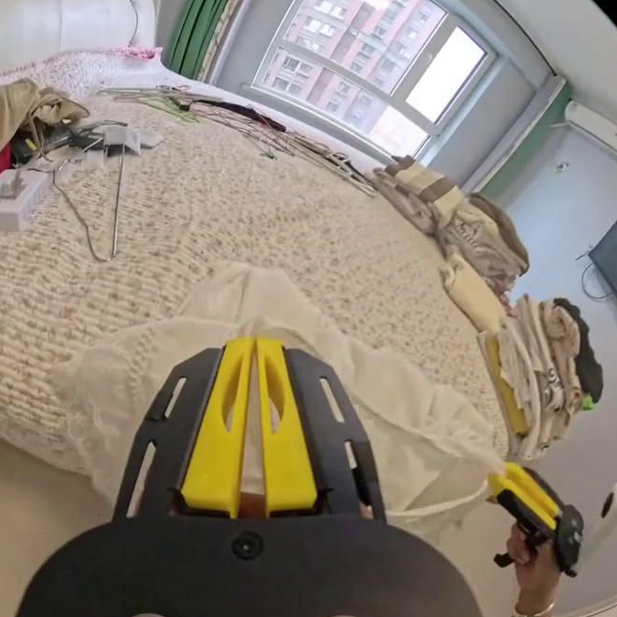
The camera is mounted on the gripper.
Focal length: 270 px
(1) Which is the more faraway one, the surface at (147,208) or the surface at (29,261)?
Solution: The surface at (147,208).
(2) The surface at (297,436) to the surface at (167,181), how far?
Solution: Approx. 51.6 cm.
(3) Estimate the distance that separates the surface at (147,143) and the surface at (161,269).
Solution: Approx. 44.6 cm.
